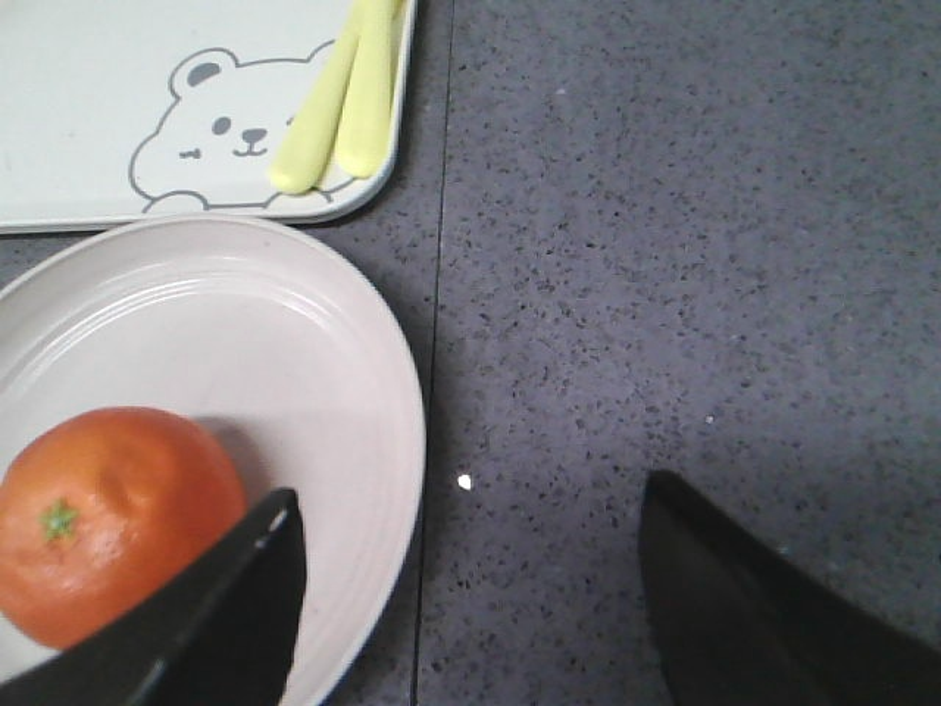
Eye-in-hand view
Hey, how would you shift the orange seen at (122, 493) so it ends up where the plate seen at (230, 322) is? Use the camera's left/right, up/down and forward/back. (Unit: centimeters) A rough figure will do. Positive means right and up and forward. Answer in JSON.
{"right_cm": 0, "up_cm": 5, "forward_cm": 8}

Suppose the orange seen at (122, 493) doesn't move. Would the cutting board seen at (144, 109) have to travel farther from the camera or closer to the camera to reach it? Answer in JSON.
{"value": "closer"}

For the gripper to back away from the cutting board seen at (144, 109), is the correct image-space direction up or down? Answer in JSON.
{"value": "down"}

